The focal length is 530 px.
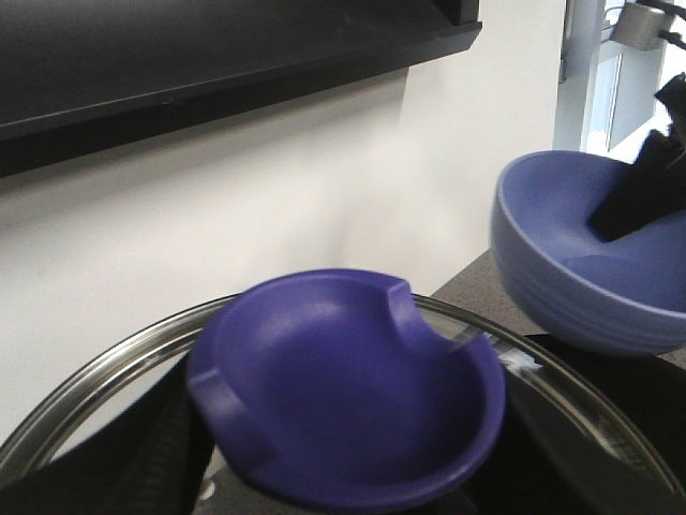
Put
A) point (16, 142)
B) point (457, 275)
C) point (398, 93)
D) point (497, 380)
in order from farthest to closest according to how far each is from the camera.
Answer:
point (457, 275) > point (398, 93) > point (16, 142) > point (497, 380)

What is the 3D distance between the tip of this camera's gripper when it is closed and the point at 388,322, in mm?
17

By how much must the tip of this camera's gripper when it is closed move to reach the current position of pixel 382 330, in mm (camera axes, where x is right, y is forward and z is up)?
(9, 2, 12)

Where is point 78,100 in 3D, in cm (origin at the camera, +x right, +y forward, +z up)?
(-11.8, 23.8, 6.1)

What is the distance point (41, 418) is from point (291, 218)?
299mm

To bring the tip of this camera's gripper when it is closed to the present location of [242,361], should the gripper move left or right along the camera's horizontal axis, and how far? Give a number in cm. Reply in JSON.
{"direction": "left", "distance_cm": 2.0}

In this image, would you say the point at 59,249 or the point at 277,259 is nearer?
the point at 59,249

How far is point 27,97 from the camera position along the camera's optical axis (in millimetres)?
225

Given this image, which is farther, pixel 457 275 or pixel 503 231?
pixel 457 275

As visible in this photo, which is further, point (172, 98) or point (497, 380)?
point (172, 98)

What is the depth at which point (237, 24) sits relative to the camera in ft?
1.014

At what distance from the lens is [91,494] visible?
7.4cm

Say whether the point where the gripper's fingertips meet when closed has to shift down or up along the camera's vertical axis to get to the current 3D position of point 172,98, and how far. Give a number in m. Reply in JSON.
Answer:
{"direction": "up", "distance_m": 0.102}

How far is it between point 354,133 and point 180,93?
231mm

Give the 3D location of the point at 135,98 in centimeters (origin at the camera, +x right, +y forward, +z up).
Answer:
(-10.0, 25.5, 6.6)

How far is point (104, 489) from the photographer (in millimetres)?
77

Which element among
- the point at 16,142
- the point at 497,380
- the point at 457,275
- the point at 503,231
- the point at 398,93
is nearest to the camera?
the point at 497,380

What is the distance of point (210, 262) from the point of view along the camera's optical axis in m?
0.391

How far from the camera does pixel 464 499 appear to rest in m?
0.110

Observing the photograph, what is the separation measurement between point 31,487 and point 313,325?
0.207ft

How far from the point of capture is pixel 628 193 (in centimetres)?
35.4

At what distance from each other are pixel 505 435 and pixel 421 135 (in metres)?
0.482

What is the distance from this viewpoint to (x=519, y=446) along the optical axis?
0.334 feet

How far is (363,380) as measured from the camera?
110 mm

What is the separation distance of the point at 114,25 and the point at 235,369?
8.69 inches

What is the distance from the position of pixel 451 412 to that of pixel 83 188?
277mm

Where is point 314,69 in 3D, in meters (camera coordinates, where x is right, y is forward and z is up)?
(-0.019, 0.338, 0.106)
